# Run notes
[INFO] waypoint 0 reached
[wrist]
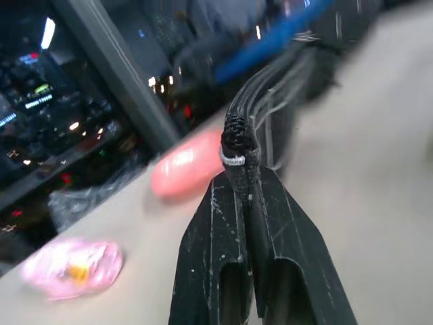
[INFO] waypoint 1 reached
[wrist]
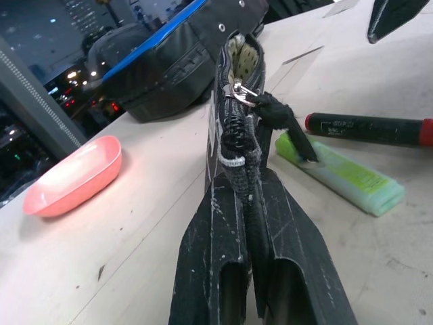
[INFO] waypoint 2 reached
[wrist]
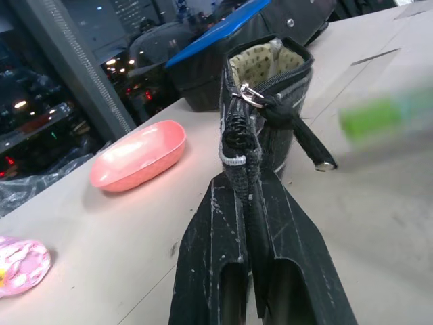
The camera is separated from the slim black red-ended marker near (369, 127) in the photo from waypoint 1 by 20.6 cm.
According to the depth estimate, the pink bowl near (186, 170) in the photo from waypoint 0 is 43.3 cm from the camera.
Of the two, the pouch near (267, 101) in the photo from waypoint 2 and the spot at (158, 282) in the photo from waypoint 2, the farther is the spot at (158, 282) in the photo from waypoint 2.
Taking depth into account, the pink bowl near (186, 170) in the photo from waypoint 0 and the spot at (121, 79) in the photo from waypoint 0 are 49.5 cm apart.
